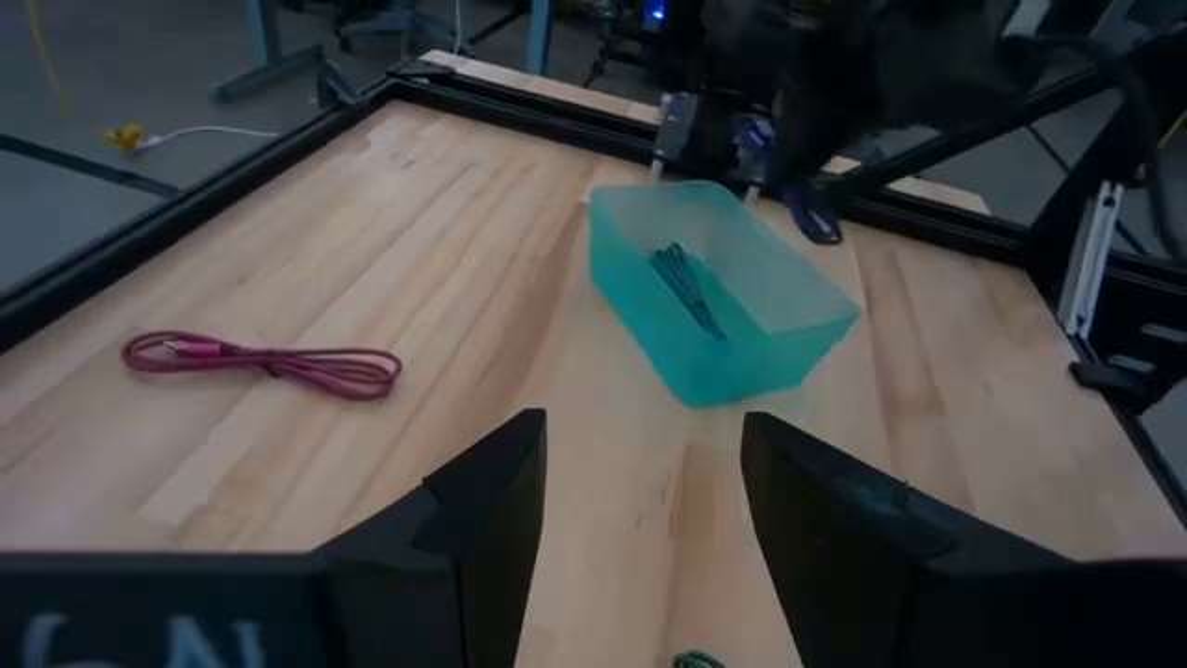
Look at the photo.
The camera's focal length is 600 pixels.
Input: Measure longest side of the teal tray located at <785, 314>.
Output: 0.207 meters
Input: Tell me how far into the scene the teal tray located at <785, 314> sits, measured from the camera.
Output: 0.457 meters
